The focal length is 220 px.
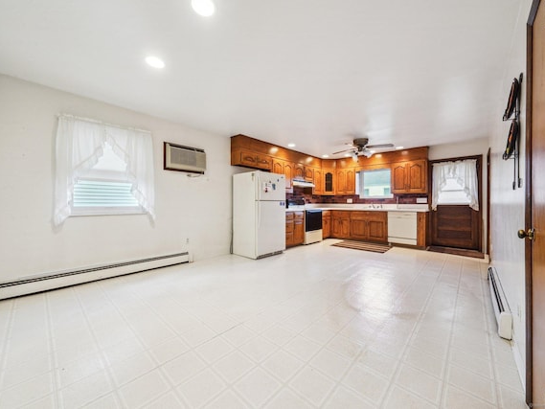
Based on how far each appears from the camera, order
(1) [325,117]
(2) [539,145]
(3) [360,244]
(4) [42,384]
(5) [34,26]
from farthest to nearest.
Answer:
1. (3) [360,244]
2. (1) [325,117]
3. (5) [34,26]
4. (4) [42,384]
5. (2) [539,145]

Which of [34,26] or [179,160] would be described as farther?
[179,160]

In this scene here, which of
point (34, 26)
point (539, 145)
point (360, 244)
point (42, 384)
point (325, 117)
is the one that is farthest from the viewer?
point (360, 244)

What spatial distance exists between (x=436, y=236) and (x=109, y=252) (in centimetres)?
659

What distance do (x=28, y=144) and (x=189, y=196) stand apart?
79.5 inches

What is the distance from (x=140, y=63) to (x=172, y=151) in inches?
64.4

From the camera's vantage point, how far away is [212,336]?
5.81 feet

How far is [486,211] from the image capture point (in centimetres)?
450

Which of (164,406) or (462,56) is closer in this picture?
(164,406)

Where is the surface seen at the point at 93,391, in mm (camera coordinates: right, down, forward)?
(-1025, 1071, 1261)

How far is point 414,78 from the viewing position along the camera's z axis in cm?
240

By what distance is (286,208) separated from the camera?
204 inches

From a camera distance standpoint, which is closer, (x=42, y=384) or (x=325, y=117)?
(x=42, y=384)

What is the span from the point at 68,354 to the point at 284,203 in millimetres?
3813

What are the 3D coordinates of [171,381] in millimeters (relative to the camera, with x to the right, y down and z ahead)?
(-607, 1072, 1329)

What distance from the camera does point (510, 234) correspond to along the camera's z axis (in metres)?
1.82

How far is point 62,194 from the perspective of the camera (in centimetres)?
272

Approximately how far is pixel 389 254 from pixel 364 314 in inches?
114

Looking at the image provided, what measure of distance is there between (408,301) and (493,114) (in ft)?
9.97

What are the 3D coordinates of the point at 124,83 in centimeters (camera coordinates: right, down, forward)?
(-171, -140, 257)

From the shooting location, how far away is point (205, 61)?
7.07ft

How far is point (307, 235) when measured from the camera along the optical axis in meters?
5.71

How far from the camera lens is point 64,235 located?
277 cm
